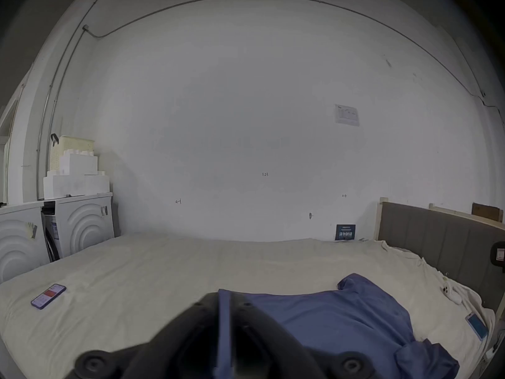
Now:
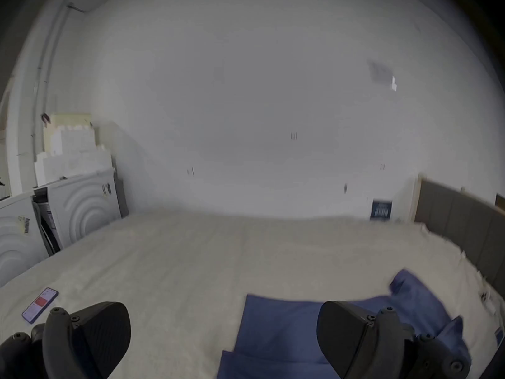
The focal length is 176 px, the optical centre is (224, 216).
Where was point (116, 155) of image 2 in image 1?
[114, 181]
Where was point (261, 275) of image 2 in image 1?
[231, 279]
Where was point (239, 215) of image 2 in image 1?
[219, 239]
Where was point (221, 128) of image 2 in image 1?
[206, 166]
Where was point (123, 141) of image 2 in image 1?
[121, 169]
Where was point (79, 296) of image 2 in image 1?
[86, 290]
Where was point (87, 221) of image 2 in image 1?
[86, 236]
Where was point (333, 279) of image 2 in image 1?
[289, 282]
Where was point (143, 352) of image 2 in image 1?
[142, 324]
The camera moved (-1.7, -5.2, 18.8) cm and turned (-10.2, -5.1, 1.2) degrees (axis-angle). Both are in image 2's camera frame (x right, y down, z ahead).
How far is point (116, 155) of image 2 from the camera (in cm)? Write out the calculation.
Match in image 1: (114, 181)
Lens distortion: too large to triangulate
Depth ≈ 118.8 cm
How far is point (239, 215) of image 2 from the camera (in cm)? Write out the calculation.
Match in image 1: (219, 239)
Lens distortion: small
Corrected for the turn = (219, 239) rotated by (10.2, 5.1, -1.2) degrees = (235, 207)
Disparity in y = 207 − 215 = -8 px, too small to triangulate
Depth ≈ 109.9 cm
